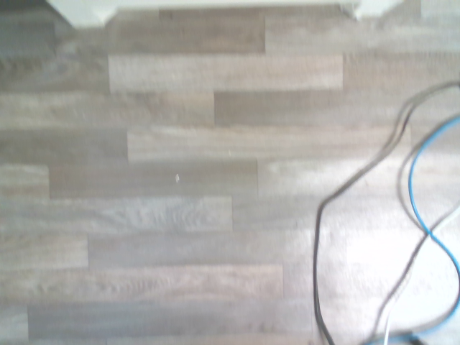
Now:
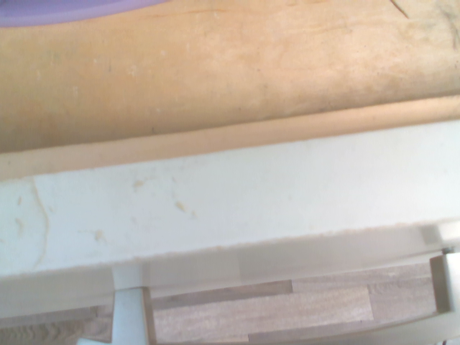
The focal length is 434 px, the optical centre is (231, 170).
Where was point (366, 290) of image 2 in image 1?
[341, 58]
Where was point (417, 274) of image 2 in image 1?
[397, 47]
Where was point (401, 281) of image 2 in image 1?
[379, 53]
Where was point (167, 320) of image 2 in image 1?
[131, 68]
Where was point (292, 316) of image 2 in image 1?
[261, 78]
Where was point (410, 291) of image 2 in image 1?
[385, 64]
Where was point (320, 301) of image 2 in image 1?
[292, 65]
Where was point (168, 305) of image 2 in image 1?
[133, 54]
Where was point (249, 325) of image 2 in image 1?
[216, 82]
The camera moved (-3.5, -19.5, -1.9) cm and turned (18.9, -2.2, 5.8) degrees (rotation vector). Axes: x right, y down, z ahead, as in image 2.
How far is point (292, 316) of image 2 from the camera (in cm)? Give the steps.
Same point in image 1: (261, 78)
Lens distortion: small
Corrected for the turn = (261, 78) rotated by (-18.9, 2.2, -5.8) degrees = (275, 219)
Parallax in y = 219 - 316 = -97 px
Pixels from centre = 219 - 170 = 49 px
Depth = (focal length × move down - pixels from centre × move ahead) / parallax = (434 × (-19.5) - 49 × (-1.9)) / (-97) = (-8463 - (-93.1)) / (-97) = -8369.9 / (-97) = 86.3 cm
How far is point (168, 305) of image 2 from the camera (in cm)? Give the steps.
Same point in image 1: (133, 54)
Lens distortion: small
Corrected for the turn = (133, 54) rotated by (-18.9, 2.2, -5.8) degrees = (149, 209)
Parallax in y = 209 - 305 = -96 px
Pixels from centre = 209 - 170 = 39 px
Depth = (focal length × move down - pixels from centre × move ahead) / parallax = (434 × (-19.5) - 39 × (-1.9)) / (-96) = (-8463 - (-74.1)) / (-96) = -8388.9 / (-96) = 87.4 cm
